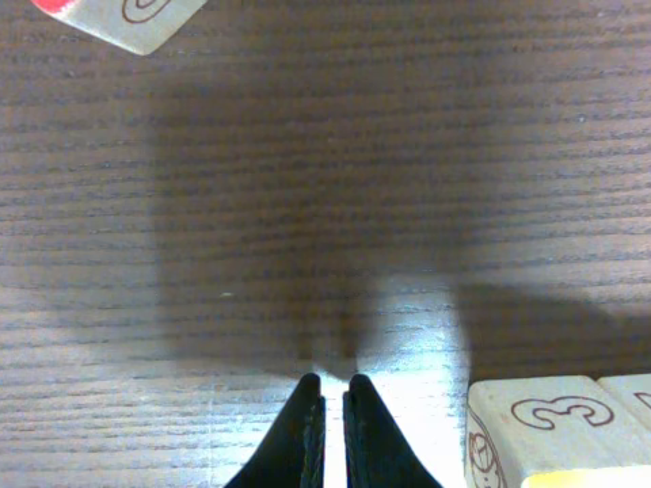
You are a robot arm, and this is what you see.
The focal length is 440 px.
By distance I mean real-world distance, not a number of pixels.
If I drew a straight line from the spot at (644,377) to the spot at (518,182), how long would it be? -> around 2.2 inches
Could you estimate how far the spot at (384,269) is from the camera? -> around 3.9 inches
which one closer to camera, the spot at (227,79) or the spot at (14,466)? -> the spot at (227,79)
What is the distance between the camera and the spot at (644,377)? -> around 4.0 inches
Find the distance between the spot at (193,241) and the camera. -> around 3.8 inches
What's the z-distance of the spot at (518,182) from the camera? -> around 3.7 inches
